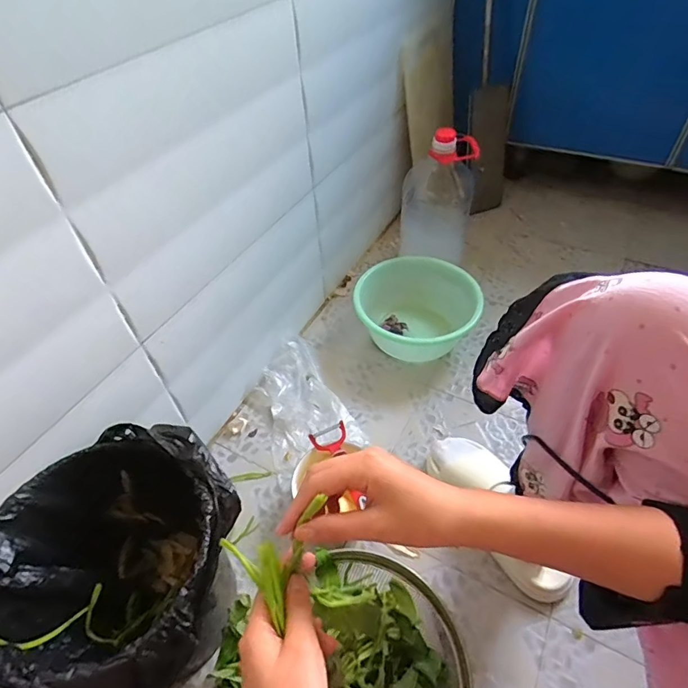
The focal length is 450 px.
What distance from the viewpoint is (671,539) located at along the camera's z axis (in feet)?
0.975

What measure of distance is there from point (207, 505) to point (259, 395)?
16.92 inches

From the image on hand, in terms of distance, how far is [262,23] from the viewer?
683 millimetres

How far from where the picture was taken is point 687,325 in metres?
0.319

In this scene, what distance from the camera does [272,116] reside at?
78.2cm

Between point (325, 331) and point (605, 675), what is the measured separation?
0.757 metres

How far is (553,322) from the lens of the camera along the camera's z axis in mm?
414

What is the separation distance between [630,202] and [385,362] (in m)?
1.040

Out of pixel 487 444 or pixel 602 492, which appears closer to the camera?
pixel 602 492

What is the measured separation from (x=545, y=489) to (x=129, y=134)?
84.7 centimetres

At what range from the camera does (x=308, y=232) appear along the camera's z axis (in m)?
0.951

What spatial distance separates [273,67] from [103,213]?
39.5 centimetres

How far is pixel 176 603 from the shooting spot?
42.6 centimetres

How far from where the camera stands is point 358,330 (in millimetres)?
1035

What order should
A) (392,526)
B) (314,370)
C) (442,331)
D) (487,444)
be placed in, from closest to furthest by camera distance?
(392,526)
(487,444)
(314,370)
(442,331)

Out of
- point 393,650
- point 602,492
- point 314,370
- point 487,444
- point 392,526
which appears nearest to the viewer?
point 392,526

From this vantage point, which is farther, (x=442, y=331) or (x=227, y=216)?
(x=442, y=331)

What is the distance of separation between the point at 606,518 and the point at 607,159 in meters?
1.525

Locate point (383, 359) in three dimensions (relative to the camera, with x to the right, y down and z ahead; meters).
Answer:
(0.086, 0.034, 0.991)

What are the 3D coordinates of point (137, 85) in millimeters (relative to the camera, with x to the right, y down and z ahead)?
(-343, -430, 747)

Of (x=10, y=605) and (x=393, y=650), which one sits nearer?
(x=10, y=605)

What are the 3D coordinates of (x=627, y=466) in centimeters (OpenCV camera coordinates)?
(23.7, 10.3, 37.5)

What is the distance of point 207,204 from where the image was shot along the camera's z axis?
34.27 inches
